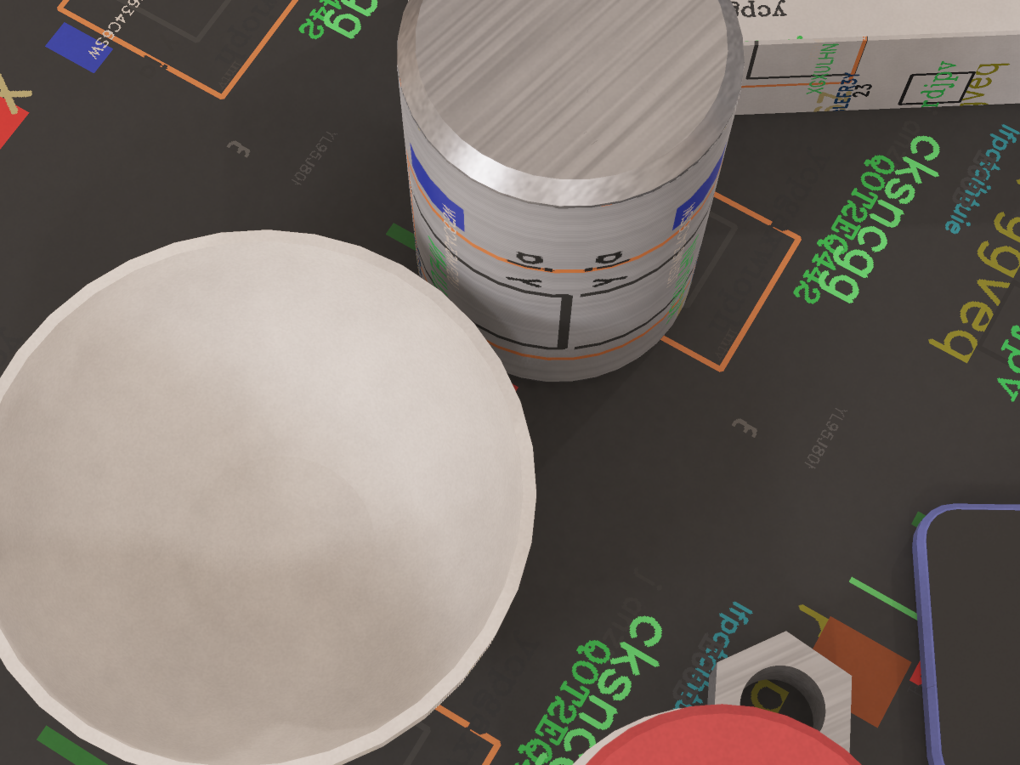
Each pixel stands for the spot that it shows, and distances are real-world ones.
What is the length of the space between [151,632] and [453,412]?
91mm

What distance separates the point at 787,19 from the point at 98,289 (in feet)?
0.622

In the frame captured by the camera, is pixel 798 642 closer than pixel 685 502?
Yes

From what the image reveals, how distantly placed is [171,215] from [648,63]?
164 mm

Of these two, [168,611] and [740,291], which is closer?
[168,611]

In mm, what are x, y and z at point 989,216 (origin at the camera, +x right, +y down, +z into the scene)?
(131, -45, 473)

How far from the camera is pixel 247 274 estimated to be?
420 millimetres

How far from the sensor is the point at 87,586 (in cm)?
41.9

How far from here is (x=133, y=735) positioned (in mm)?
386

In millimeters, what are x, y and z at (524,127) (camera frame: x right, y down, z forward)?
(3, -53, 357)

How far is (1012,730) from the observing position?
0.415 meters

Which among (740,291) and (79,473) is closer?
(79,473)

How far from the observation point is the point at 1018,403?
1.490 ft

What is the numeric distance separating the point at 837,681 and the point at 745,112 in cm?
16.3

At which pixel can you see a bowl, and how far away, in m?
(257, 503), 0.439 m

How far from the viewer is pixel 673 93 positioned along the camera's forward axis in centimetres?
36.1

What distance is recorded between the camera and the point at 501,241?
37.8 cm

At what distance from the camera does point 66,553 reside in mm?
417
